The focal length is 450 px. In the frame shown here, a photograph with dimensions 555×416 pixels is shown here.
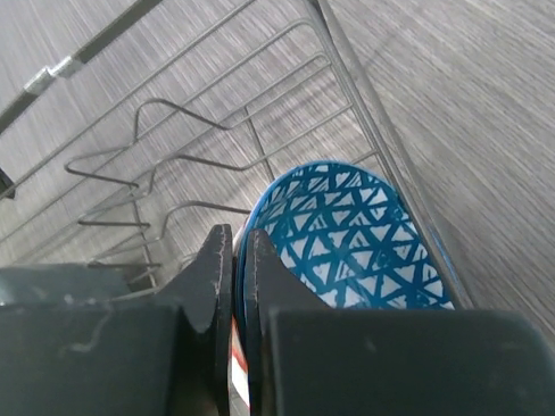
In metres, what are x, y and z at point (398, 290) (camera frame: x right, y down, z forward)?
(0.054, 0.036, 0.204)

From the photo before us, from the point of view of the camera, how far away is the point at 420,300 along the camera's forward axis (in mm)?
201

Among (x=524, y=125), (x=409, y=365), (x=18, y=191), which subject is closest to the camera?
(x=409, y=365)

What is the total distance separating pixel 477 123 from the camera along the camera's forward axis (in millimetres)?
237

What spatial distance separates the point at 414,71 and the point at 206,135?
0.150 meters

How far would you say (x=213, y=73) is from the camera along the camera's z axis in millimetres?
328

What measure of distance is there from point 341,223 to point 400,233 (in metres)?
0.028

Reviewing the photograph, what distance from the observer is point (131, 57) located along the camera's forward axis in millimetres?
375

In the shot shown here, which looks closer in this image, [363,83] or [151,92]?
[363,83]

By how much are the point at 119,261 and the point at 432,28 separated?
277 millimetres

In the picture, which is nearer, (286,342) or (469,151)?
(286,342)

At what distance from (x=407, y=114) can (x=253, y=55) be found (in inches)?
4.68

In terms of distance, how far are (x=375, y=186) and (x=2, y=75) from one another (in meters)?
0.472

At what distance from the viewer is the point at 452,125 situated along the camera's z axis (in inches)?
9.56

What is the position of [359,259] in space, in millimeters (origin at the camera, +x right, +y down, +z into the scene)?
(37, 23, 204)

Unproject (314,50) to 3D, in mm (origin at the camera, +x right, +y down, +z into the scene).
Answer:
(24, -104, 289)

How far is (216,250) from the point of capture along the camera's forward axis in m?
0.114

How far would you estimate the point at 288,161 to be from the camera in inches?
11.36

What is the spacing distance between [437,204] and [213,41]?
0.671 ft

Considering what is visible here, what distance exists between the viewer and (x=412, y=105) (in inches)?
10.01

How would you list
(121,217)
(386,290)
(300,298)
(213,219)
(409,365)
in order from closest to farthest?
(409,365)
(300,298)
(386,290)
(213,219)
(121,217)

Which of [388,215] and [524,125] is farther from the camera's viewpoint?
[524,125]

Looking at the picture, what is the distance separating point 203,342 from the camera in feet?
0.216
